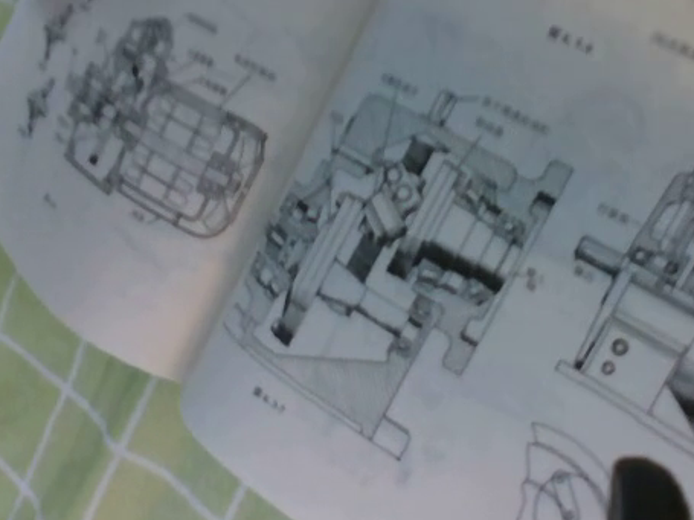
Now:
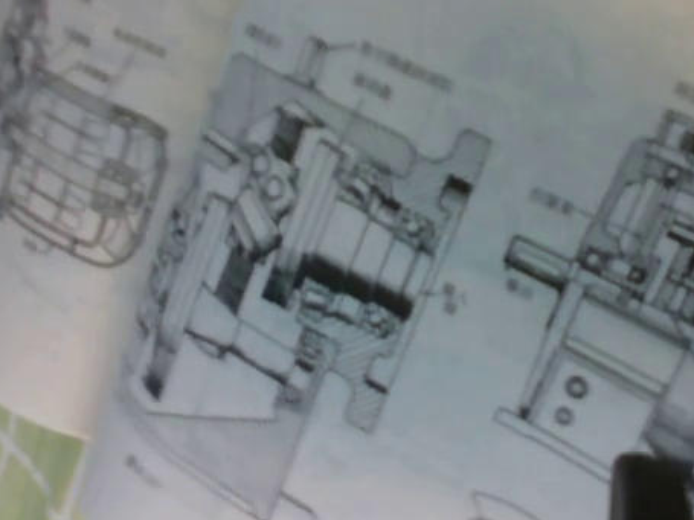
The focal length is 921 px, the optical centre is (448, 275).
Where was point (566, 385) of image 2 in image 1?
[612, 345]
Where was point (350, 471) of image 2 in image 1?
[440, 405]
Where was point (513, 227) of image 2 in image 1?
[583, 230]
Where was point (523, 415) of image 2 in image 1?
[578, 366]
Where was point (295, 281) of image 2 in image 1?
[414, 261]
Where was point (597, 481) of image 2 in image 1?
[629, 416]
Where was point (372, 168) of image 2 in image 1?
[483, 183]
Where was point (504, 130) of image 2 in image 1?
[583, 162]
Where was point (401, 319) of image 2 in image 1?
[494, 292]
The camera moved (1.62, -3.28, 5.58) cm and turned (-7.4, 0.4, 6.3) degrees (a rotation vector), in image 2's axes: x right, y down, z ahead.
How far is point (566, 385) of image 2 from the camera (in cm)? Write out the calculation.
In image 1: (612, 345)
Lens distortion: small
With the camera's turn undone = (612, 345) rotated by (7.4, -0.4, -6.3) degrees = (605, 208)
Disparity in y = 208 - 385 = -177 px
Pixels from centre = 208 - 275 = -67 px
Depth = (focal length * move down - pixels from centre * move ahead) / disparity = (921 * (-3.28) - (-67) * 5.58) / (-177) = (-3020.88 - (-373.86)) / (-177) = -2647.02 / (-177) = 15.0 cm
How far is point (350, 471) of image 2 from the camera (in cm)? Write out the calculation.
In image 1: (440, 405)
Lens distortion: small
With the camera's turn undone = (440, 405) rotated by (7.4, -0.4, -6.3) degrees = (441, 286)
Disparity in y = 286 - 471 = -185 px
Pixels from centre = 286 - 275 = 11 px
Depth = (focal length * move down - pixels from centre * move ahead) / disparity = (921 * (-3.28) - 11 * 5.58) / (-185) = (-3020.88 - 61.38) / (-185) = -3082.26 / (-185) = 16.7 cm
